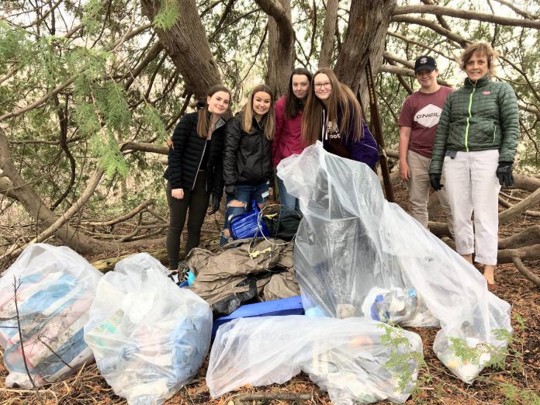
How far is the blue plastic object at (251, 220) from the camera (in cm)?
294.7
